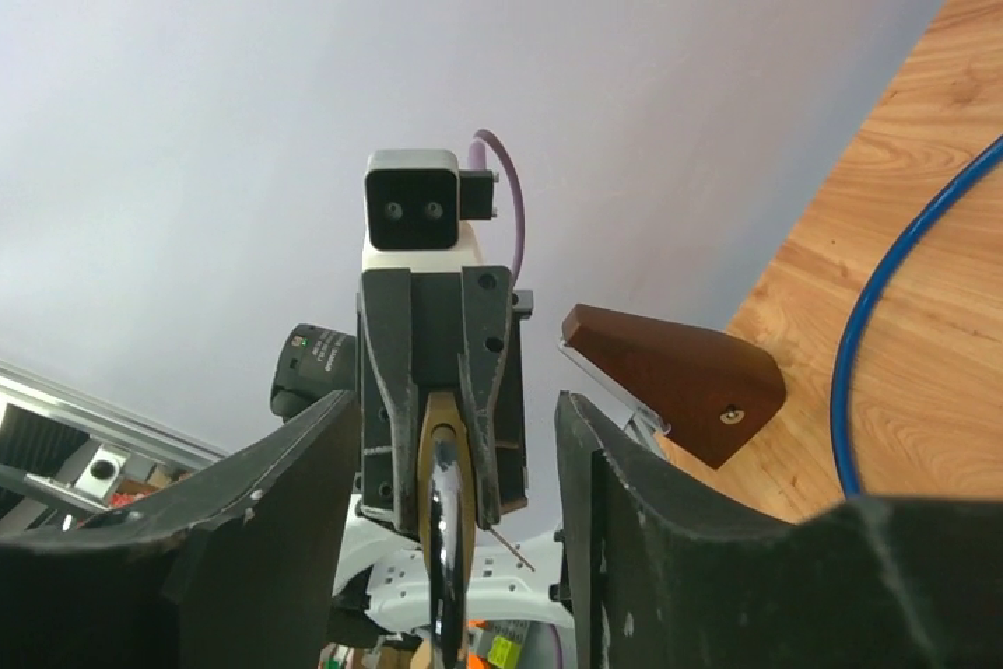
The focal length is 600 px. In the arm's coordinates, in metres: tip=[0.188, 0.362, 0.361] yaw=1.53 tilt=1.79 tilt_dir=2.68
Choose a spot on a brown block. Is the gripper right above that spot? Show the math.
Brown block: pixel (677, 377)
Going straight down, the gripper lands: right of the picture
Gap right in the picture ≈ -0.068 m
Gap up in the picture ≈ 0.356 m
Picture right, in the arm's axes = (cos(yaw), sin(yaw)) = (cos(1.53), sin(1.53)) = (0.041, 0.999)
Picture up, in the arm's axes = (-sin(yaw), cos(yaw)) = (-0.999, 0.041)
Move = gap right × picture right + gap up × picture up = -0.068 × (0.041, 0.999) + 0.356 × (-0.999, 0.041) = (-0.358, -0.053) m
Target = tip + move = (0.188, 0.362) + (-0.358, -0.053) = (-0.170, 0.309) m
Length of the move = √((-0.358)² + (-0.053)²) = 0.362 m
Lined up (within 0.02 m)? 0.362 ≥ 0.02, so no
